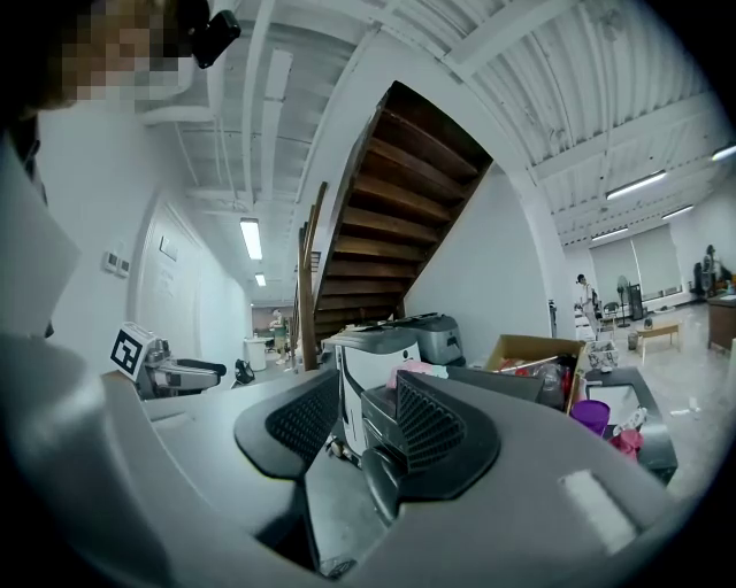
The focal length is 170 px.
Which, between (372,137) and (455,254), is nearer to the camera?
(372,137)

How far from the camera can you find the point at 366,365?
963 millimetres

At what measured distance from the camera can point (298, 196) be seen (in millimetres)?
1477

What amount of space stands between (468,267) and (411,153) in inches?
46.74

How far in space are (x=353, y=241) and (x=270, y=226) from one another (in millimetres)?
1572

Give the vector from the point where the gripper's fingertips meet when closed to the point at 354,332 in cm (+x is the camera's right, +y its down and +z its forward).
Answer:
(-10.1, 26.9, 113.9)

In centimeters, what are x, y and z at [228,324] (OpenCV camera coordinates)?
(-272.8, 69.6, 278.3)

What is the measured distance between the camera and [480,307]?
1531 millimetres

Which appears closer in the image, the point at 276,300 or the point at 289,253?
the point at 289,253

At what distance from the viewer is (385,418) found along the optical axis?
509 mm

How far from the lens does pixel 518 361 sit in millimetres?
910

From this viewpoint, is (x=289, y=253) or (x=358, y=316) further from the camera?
(x=289, y=253)

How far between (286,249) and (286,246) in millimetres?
122

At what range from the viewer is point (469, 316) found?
162.0 centimetres

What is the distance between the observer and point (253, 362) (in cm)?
386.6

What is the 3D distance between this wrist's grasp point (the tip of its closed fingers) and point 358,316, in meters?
2.270

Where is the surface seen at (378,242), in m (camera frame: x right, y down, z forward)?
(0.093, -0.453, 1.689)

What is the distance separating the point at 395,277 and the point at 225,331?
3168 mm

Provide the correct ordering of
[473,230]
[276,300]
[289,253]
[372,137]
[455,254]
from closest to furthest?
[372,137], [473,230], [455,254], [289,253], [276,300]

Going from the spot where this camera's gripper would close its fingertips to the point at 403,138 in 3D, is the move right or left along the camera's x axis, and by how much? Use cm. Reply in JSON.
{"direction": "right", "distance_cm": 24.6}

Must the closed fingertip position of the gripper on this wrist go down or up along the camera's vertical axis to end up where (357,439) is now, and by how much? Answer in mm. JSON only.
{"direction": "down", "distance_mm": 919}

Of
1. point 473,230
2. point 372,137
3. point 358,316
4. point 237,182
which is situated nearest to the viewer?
point 372,137

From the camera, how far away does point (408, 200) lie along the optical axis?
4.512 feet

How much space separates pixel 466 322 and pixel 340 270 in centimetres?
139.0

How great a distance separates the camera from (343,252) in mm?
1491

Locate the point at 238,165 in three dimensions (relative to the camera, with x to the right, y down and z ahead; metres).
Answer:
(-1.040, -0.976, 1.012)

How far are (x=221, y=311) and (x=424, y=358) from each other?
3.230 meters
